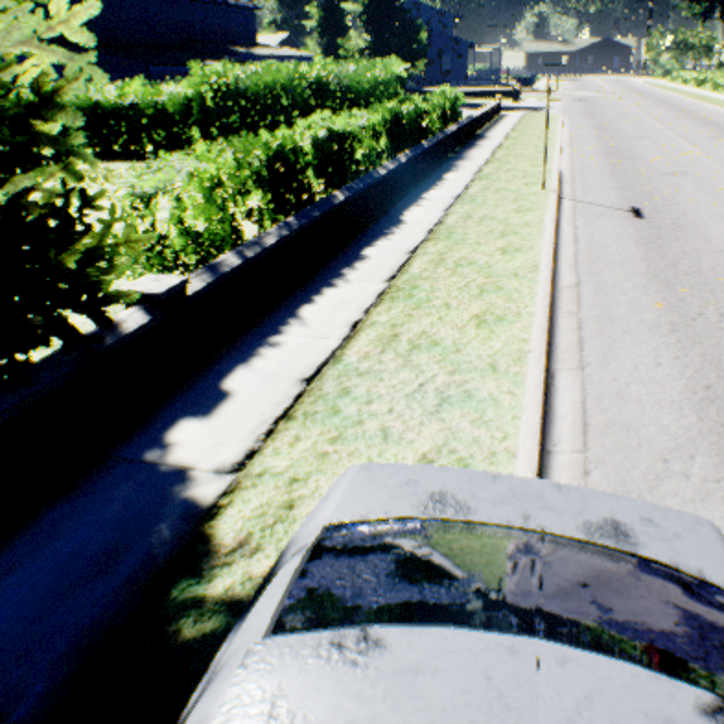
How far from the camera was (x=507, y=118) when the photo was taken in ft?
91.8

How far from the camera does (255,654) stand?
146cm

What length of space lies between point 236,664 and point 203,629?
7.09ft

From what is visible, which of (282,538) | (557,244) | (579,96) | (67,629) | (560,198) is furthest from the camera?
(579,96)

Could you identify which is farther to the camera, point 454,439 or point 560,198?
point 560,198

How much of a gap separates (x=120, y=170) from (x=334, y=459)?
53.5 ft

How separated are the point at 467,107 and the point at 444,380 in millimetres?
35951

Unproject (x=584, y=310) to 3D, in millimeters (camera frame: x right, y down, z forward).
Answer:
(2737, -645, 6929)

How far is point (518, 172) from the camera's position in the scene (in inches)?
577

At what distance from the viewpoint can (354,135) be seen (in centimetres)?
1172

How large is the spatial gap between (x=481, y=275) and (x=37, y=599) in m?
5.94

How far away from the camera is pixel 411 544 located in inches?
79.4

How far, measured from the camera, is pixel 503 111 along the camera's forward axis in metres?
33.1

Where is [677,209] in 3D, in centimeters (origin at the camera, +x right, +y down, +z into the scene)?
(636, -308, 1095)

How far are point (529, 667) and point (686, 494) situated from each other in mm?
3329

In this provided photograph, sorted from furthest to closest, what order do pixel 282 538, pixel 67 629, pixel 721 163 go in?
pixel 721 163, pixel 282 538, pixel 67 629

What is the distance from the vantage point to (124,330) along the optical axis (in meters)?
5.23

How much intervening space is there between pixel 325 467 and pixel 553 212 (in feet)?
26.9

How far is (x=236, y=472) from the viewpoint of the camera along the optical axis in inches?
180

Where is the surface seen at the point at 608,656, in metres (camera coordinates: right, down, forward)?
(0.57, 0.67, 1.40)

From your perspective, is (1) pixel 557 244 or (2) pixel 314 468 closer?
(2) pixel 314 468

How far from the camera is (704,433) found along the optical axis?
4629mm
